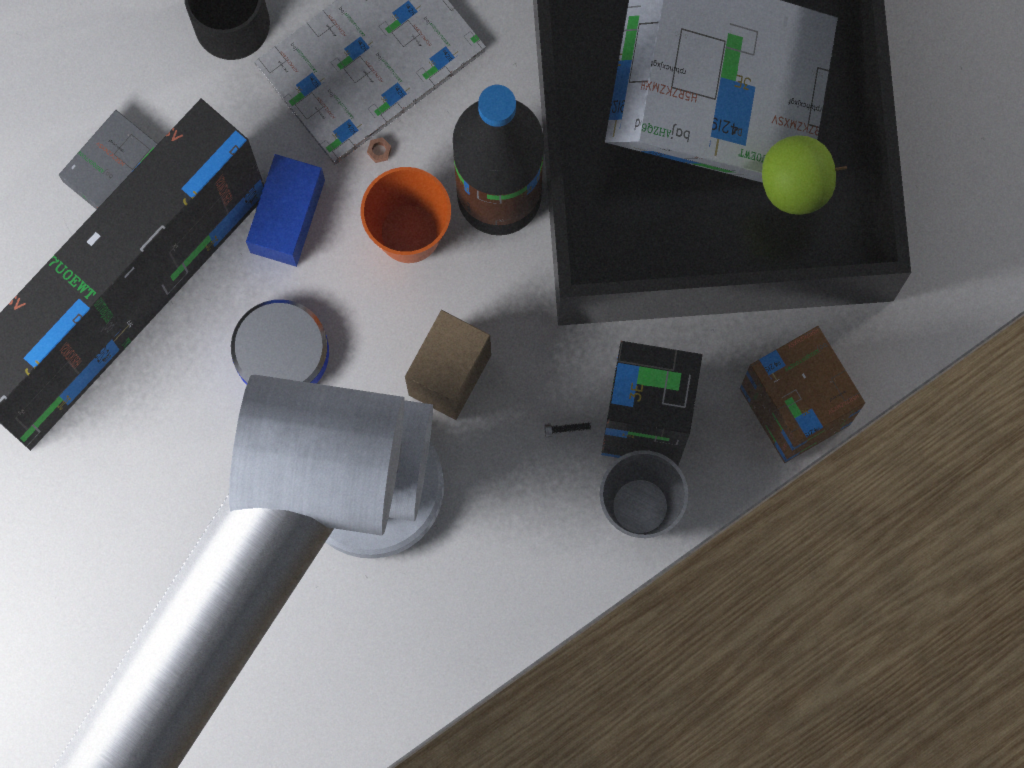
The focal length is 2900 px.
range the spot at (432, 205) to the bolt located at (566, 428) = 0.23 m
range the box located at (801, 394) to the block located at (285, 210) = 0.48 m
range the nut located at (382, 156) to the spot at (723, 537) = 0.97 m
